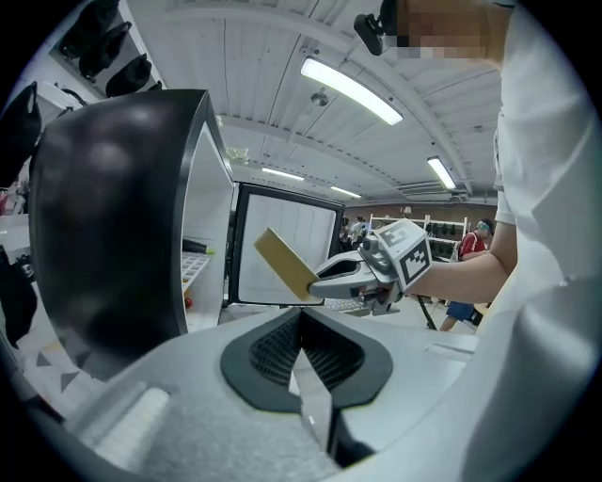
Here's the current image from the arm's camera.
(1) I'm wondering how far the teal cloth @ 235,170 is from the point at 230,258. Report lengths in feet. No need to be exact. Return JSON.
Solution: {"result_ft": null}
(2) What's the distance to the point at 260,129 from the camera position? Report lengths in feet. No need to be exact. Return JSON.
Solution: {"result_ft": 7}
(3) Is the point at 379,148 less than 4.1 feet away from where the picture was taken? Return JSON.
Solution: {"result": false}
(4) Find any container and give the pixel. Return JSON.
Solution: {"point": [285, 264]}
